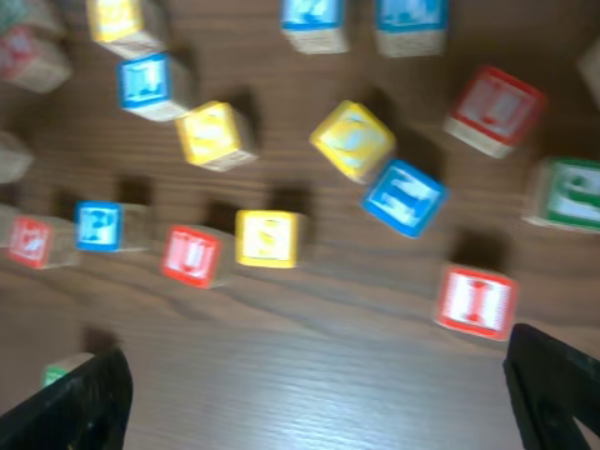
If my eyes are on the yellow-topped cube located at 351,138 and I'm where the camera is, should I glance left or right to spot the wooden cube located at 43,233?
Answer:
left
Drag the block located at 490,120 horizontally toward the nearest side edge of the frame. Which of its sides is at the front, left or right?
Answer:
right
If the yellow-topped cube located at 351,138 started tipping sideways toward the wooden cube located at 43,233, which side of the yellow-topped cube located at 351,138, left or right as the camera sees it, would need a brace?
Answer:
left
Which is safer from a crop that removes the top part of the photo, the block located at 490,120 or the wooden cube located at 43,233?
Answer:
the wooden cube
